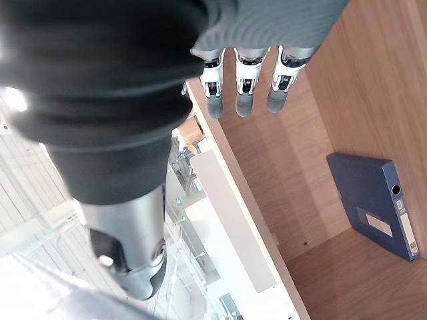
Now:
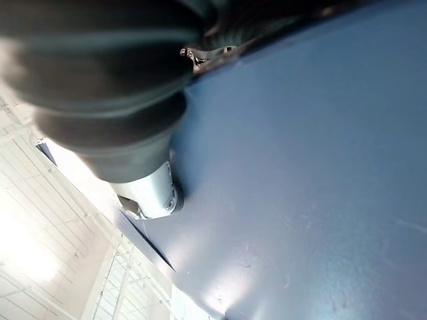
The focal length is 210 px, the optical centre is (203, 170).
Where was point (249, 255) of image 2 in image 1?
out of view
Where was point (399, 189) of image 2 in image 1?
out of view
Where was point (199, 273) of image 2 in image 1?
out of view
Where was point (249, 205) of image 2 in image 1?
out of view
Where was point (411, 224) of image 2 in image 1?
out of view
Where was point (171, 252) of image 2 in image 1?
out of view
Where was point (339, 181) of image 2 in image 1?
out of view
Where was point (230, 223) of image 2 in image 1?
out of view
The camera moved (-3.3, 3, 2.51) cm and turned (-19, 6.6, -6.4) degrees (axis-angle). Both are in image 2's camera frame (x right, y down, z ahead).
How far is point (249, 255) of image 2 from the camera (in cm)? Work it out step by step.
Same point in image 1: out of view, so can't triangulate
Depth by eye ≈ 12.5 cm
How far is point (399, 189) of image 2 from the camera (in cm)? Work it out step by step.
Same point in image 1: out of view, so can't triangulate
Depth by eye ≈ 5.7 cm
